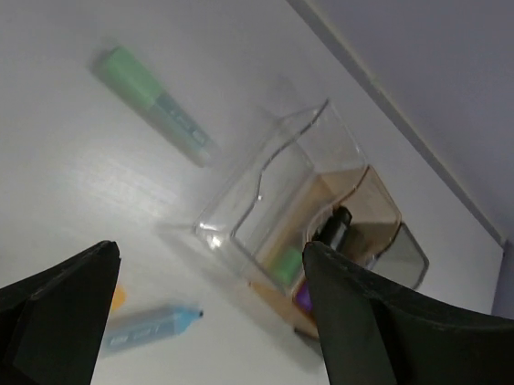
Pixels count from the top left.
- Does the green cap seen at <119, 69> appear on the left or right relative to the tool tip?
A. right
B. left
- B
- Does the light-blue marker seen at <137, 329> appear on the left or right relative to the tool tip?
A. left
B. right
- A
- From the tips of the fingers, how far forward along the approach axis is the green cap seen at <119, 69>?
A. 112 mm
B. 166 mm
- B
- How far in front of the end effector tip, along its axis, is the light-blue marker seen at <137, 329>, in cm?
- 1.8 cm
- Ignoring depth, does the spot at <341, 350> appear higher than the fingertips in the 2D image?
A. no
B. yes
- A
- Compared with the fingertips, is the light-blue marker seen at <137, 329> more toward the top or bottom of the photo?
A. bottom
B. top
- A
